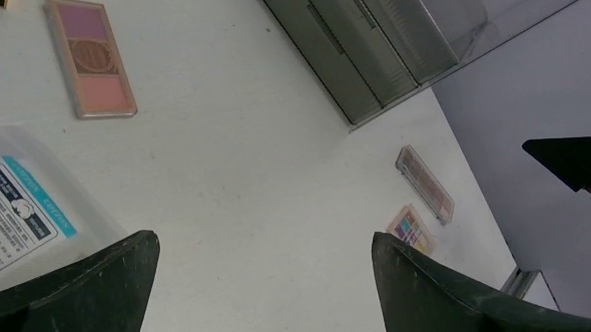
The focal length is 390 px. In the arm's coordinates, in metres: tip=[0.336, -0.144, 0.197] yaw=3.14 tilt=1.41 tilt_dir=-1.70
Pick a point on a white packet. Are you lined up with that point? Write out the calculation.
White packet: pixel (34, 222)
Where the gripper would land, going straight down: (112, 314)
Offset right in the picture ≈ -0.065 m
Offset up in the picture ≈ 0.038 m
Picture right, in the arm's axes = (cos(yaw), sin(yaw)) = (cos(3.14), sin(3.14)) = (-1.000, 0.002)
Picture up, in the arm's axes = (-sin(yaw), cos(yaw)) = (-0.002, -1.000)
Move = offset right × picture right + offset up × picture up = -0.065 × (-1.000, 0.002) + 0.038 × (-0.002, -1.000) = (0.065, -0.038) m
New position = tip + move = (0.336, -0.144) + (0.065, -0.038) = (0.401, -0.182) m
Distance to move = √(0.065² + (-0.038)²) = 0.075 m
Lined up (within 0.02 m)? 0.075 ≥ 0.02, so no
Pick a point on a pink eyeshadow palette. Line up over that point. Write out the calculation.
Pink eyeshadow palette: pixel (100, 91)
Where the gripper would land, going straight down: (112, 314)
Offset right in the picture ≈ -0.046 m
Offset up in the picture ≈ 0.170 m
Picture right, in the arm's axes = (cos(yaw), sin(yaw)) = (cos(3.14), sin(3.14)) = (-1.000, 0.002)
Picture up, in the arm's axes = (-sin(yaw), cos(yaw)) = (-0.002, -1.000)
Move = offset right × picture right + offset up × picture up = -0.046 × (-1.000, 0.002) + 0.170 × (-0.002, -1.000) = (0.046, -0.170) m
New position = tip + move = (0.336, -0.144) + (0.046, -0.170) = (0.382, -0.314) m
Distance to move = √(0.046² + (-0.170)²) = 0.176 m
Lined up before the move (within 0.02 m)? 0.176 ≥ 0.02, so no
